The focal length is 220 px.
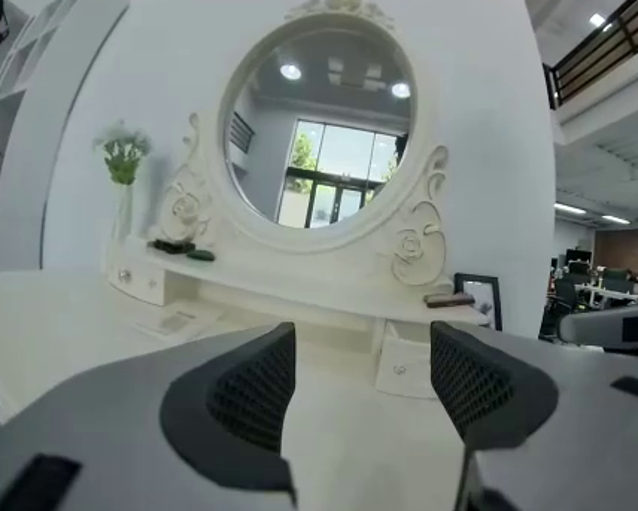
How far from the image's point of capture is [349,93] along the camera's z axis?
448 millimetres

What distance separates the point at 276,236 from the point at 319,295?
0.16 metres

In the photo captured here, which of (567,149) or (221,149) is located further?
(567,149)

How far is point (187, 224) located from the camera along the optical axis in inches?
18.97

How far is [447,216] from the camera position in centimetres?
44.5

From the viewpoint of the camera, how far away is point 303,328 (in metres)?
0.43

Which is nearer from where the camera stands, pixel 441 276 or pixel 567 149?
pixel 441 276

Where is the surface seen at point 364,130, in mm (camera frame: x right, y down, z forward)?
(97, -284, 449)

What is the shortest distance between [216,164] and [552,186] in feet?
2.82

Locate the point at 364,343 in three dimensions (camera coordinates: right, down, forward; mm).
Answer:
(79, 163, 402)

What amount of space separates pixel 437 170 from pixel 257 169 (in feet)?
1.32

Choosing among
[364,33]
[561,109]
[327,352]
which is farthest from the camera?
[561,109]

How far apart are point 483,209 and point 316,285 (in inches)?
16.49

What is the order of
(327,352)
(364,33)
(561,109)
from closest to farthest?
1. (327,352)
2. (364,33)
3. (561,109)

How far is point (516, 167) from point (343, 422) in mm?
645

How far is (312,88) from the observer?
0.46 metres

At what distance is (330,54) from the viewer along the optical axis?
444 millimetres

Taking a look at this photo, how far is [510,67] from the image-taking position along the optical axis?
1.198 ft

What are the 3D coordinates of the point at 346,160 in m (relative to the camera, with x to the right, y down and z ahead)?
(0.057, -0.210, 0.462)

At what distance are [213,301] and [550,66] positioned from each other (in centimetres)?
379.7

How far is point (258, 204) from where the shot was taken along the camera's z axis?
0.49m

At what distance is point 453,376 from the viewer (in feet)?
0.24

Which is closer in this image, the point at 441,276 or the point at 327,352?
the point at 327,352
